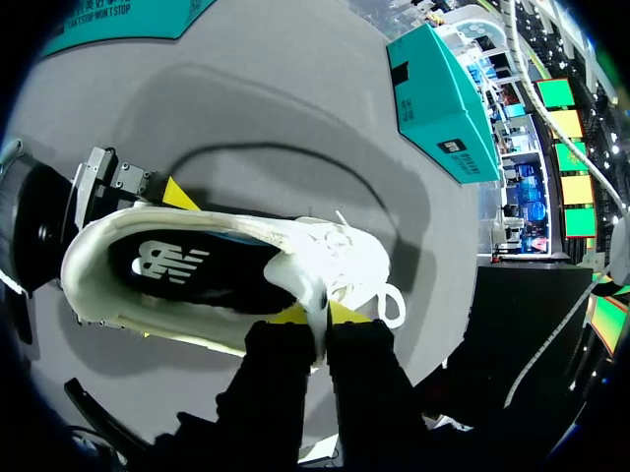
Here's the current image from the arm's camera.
Which has the larger depth value, the dark insole @ (188,270) or the white tongue @ (313,289)?
dark insole

Which has the larger depth value, the surface at (311,377) or the surface at (261,88)?
surface at (311,377)

Which has the larger depth value, the surface at (312,383) or the surface at (146,199)?
surface at (312,383)

Which has the larger depth value, the surface at (447,290) or the surface at (151,138)?
surface at (447,290)

I'm wondering how far the surface at (447,290) is from the dark insole @ (188,270). (Unit: inches) Digits only.
23.0

What depth would a depth sensor at the camera report for the surface at (427,220)? (Unit: inches) Digits only.
15.5

From the white tongue @ (313,289), how far is the surface at (312,383)? (Unit: inches) Digits only.
8.9

Judging from the image, how far is the surface at (151,138) from the surface at (427,220)? (Unit: inches) Digits only.
18.6

